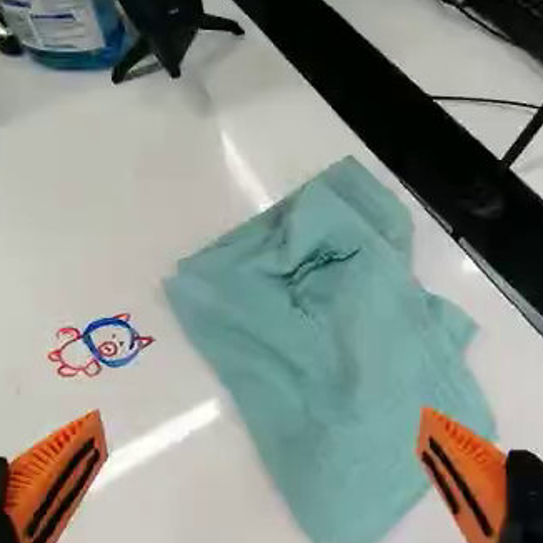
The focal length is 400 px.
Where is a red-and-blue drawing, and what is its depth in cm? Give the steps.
Location: (110, 340)
Edges: (49, 359), (142, 335)
Size in the image = sqrt((142 - 49)^2 + (359 - 335)^2) = 96 px
Real size ≈ 7.5 cm
Depth = focal length * real size / size in the image = 400 * 7.5 / 96 = 31.2 cm
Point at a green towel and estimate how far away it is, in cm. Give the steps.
Location: (307, 310)
Edges: (262, 215), (424, 488)
Size in the image = sqrt((424 - 262)^2 + (488 - 215)^2) = 317 px
Real size ≈ 24.1 cm
Depth = focal length * real size / size in the image = 400 * 24.1 / 317 = 30.4 cm
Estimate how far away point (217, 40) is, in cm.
44.3
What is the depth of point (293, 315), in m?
0.298
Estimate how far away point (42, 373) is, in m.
0.310
